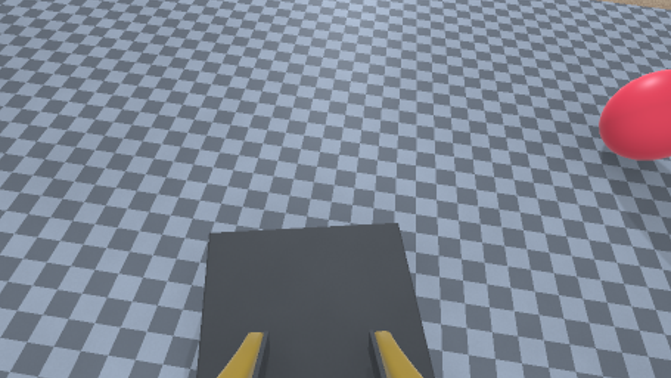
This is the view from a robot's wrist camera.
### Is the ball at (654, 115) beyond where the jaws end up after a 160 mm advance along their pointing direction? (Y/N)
N.

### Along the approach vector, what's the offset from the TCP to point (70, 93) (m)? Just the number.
0.115

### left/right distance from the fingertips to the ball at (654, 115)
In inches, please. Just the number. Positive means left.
-6.1

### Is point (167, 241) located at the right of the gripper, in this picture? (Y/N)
N.

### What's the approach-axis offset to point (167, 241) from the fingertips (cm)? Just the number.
4.9

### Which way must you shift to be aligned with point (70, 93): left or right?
left

